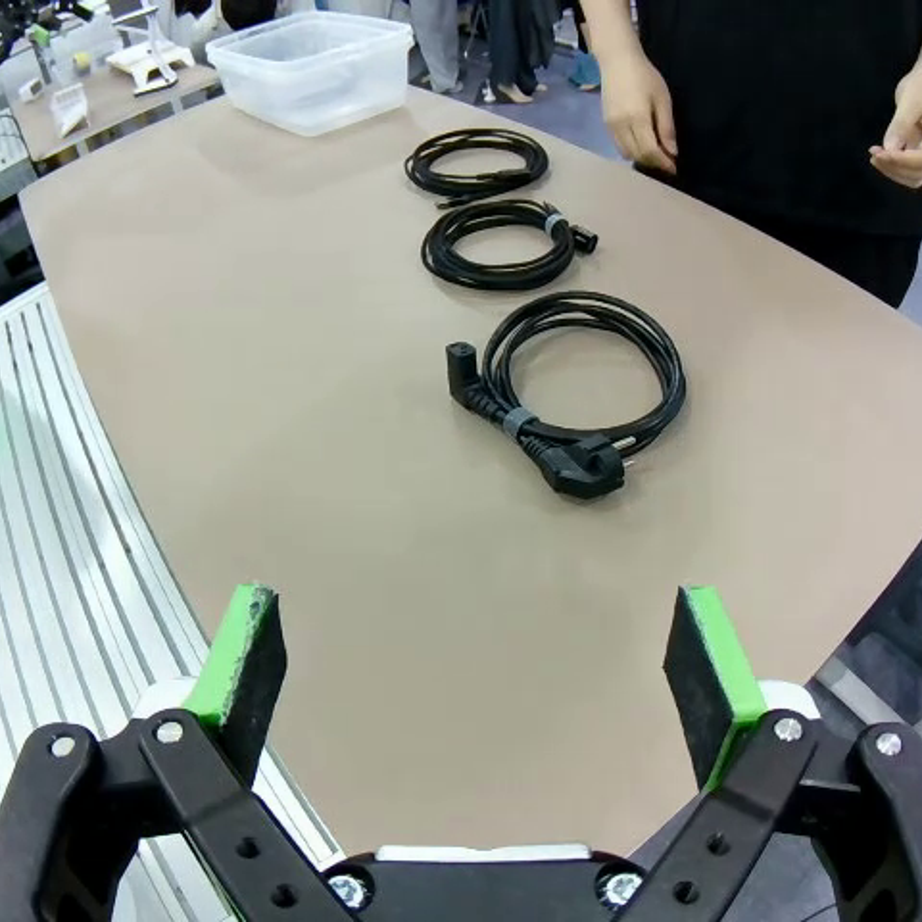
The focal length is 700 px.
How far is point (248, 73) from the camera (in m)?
0.810
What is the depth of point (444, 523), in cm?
42.0
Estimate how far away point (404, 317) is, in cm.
55.4
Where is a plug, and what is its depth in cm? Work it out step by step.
Location: (584, 469)
Endpoints: (540, 470), (622, 465)
Apparent size = √((622 - 540)² + (470 - 465)²) = 82 px
Physical size ≈ 4.9 cm
Depth = focal length · physical size / apparent size = 700 · 4.9 / 82 = 41.8 cm
